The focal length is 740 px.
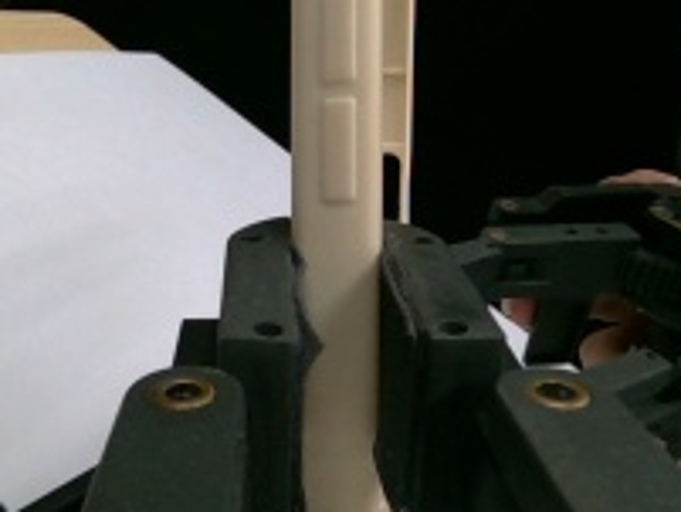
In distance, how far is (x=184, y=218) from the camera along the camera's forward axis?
452mm

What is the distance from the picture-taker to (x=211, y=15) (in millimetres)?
1156

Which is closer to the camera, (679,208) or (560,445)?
(560,445)

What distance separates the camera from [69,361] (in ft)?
1.015

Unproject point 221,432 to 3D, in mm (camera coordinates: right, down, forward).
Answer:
(-11, 17, 69)

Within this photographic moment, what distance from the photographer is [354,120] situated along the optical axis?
0.098 meters

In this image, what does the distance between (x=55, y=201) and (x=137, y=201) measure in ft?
0.181

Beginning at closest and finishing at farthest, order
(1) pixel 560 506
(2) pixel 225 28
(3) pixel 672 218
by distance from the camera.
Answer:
(1) pixel 560 506
(3) pixel 672 218
(2) pixel 225 28

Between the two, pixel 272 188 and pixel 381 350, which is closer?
pixel 381 350

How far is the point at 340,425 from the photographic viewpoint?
99 millimetres

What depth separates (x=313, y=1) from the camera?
3.71 inches

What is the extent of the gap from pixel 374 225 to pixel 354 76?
0.78 inches

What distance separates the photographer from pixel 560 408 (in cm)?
7.5

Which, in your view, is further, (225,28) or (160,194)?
(225,28)

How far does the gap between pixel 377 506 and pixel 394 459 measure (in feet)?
0.046

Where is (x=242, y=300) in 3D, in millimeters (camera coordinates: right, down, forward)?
(-12, 5, 89)

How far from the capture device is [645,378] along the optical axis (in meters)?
0.173

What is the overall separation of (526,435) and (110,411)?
26.2 cm

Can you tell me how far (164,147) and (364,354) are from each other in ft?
1.433

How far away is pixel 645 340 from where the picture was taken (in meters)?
0.245

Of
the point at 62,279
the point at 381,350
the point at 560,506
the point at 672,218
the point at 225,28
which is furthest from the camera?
the point at 225,28

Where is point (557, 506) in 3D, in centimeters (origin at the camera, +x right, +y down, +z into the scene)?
(1.8, 2.1, 6.2)

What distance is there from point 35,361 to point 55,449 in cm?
4.5
